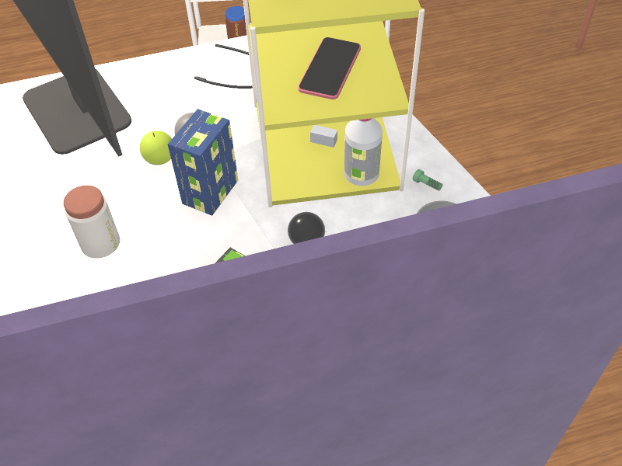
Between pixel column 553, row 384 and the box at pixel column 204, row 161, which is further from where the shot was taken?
box at pixel column 204, row 161
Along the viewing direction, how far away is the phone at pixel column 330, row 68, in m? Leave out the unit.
1.32
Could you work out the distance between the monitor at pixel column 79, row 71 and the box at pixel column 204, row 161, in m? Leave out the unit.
0.26
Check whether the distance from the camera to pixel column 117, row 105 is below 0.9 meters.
nope
